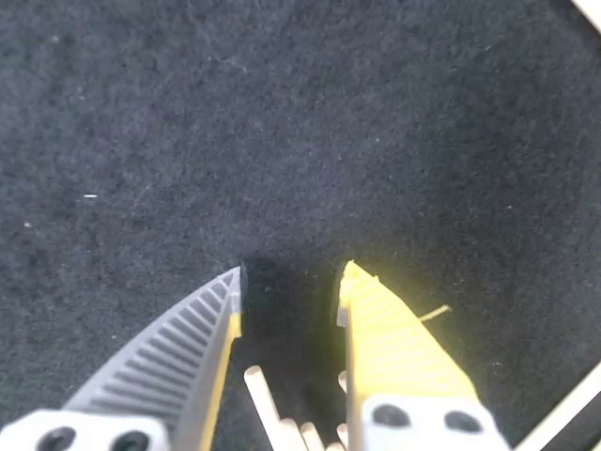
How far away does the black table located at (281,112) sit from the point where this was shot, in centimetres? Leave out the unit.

11.3

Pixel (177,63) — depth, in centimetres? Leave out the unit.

10.7

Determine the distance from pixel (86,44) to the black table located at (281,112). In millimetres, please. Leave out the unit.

50

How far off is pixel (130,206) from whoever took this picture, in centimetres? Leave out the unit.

11.6

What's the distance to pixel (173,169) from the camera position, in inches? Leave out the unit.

4.5

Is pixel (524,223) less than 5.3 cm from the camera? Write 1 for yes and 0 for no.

0

